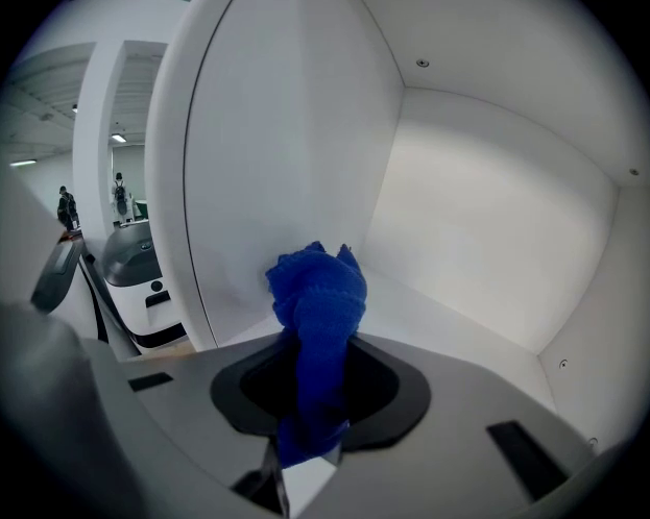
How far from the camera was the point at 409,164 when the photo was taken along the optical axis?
18.5 cm

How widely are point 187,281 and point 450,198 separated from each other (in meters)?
0.274

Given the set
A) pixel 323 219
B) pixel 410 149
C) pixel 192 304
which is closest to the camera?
pixel 192 304

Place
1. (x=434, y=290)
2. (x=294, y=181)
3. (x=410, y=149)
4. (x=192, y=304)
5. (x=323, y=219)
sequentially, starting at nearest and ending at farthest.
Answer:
(x=192, y=304), (x=294, y=181), (x=323, y=219), (x=410, y=149), (x=434, y=290)

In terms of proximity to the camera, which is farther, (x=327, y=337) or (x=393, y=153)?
(x=393, y=153)

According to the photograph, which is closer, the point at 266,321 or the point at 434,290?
the point at 266,321

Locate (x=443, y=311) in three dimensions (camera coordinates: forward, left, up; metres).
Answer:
(0.203, -0.181, -0.080)

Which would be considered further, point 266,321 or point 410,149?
point 410,149

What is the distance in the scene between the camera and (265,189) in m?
0.082

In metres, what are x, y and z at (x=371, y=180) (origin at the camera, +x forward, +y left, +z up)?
(0.186, -0.061, 0.101)

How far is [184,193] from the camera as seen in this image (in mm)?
50

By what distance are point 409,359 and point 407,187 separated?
21.5cm

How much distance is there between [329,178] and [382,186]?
13.4cm

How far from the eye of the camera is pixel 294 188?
9.9 cm

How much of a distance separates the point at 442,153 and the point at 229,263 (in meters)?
0.264

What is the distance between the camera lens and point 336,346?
0.083 metres

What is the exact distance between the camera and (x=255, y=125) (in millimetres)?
58

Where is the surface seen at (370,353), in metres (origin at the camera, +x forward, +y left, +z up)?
(0.072, -0.023, -0.048)

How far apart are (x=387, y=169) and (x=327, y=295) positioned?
214 millimetres

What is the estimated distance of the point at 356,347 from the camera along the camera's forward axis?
0.080 metres

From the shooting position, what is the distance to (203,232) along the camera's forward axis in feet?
0.215

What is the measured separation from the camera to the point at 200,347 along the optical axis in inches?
4.15
